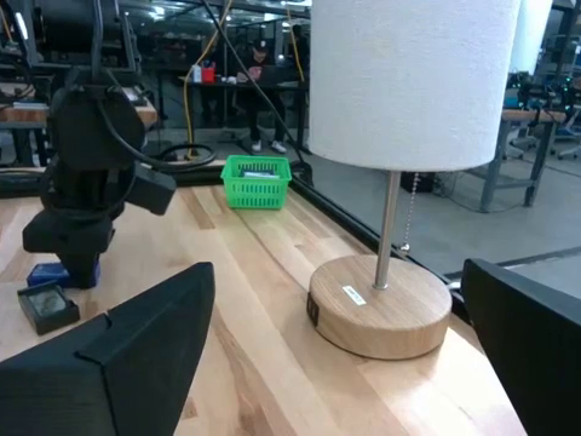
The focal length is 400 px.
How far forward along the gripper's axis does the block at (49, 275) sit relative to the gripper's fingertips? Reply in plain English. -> The remaining forward travel before the fingers are even with the block at (49, 275) is 25.4 cm.
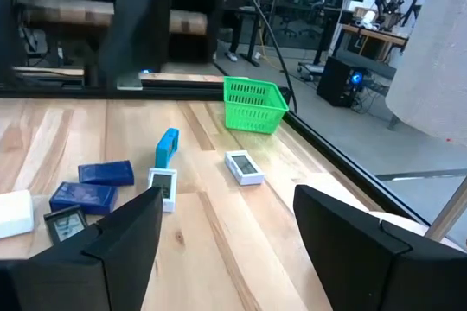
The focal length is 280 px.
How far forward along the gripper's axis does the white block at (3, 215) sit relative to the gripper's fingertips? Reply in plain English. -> The remaining forward travel before the fingers are even with the white block at (3, 215) is 11.8 cm.
